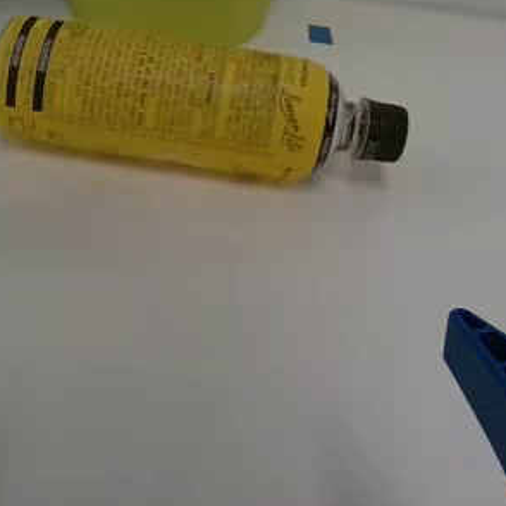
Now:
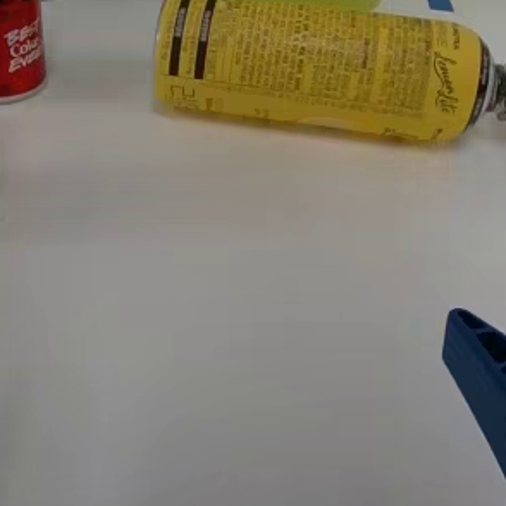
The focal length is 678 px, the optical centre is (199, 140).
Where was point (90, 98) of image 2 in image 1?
out of view
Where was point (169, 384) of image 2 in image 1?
out of view
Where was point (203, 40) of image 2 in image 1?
[42, 70]
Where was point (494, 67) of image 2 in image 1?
[345, 106]
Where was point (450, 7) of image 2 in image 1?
[329, 41]
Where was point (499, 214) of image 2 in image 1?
[342, 258]
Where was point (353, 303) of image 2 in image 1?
[170, 357]
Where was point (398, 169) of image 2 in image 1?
[245, 209]
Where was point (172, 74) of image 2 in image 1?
[10, 105]
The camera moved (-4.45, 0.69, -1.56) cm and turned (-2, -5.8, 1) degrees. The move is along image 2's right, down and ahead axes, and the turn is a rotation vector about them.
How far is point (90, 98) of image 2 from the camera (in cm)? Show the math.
Match in image 1: out of view, so can't triangulate
Depth ≈ 38.8 cm
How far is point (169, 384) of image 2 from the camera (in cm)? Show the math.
Match in image 1: out of view, so can't triangulate
Depth ≈ 23.0 cm
